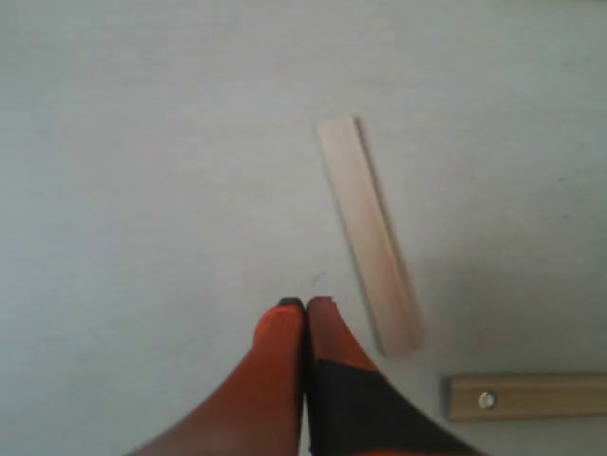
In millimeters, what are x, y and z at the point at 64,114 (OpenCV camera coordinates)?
(-100, -39, 199)

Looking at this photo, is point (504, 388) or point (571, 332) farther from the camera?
point (571, 332)

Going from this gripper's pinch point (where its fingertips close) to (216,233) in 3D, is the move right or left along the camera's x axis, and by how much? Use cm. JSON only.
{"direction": "left", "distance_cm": 3.9}

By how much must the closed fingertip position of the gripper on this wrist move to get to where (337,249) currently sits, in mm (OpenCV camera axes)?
(14, -13, 92)

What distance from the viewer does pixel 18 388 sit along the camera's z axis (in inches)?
7.25

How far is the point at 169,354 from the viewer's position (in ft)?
0.639

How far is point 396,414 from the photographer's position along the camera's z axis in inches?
2.71

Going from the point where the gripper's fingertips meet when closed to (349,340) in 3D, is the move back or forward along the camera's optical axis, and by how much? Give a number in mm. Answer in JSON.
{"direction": "back", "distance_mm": 26}

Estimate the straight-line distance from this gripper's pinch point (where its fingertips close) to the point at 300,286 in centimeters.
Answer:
8.7

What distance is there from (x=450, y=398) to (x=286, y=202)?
0.362 feet

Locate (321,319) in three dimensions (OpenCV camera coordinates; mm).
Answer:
(4, 24, 101)

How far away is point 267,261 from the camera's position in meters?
0.206

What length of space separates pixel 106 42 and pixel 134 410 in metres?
0.156

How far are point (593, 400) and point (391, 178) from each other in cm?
13.3

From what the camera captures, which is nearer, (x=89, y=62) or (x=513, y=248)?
(x=89, y=62)

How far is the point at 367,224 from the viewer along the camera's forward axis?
21.5 centimetres

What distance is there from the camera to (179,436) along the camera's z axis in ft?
0.204

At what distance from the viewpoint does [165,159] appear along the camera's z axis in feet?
0.668

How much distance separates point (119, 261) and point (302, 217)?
0.261 ft

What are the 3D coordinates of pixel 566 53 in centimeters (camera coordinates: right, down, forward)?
(13.6, -7.9, 24.3)

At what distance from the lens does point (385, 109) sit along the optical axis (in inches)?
8.80

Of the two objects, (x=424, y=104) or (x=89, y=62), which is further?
(x=424, y=104)

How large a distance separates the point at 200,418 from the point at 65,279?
149 mm

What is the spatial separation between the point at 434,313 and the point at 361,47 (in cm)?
13.0

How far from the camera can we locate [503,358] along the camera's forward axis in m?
0.219
